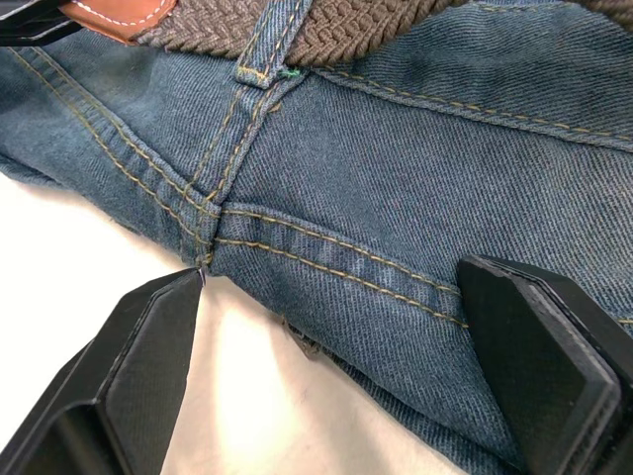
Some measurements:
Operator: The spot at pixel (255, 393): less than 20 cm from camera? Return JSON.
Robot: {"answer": true}
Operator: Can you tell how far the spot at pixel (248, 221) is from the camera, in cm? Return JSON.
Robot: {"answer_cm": 10}
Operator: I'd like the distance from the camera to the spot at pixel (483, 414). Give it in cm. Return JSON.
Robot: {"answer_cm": 8}
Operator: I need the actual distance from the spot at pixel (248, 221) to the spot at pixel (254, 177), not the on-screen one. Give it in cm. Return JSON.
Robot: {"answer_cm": 1}
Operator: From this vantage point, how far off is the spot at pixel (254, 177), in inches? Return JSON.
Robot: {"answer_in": 4}
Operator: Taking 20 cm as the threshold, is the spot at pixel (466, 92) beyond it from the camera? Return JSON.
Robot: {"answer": false}
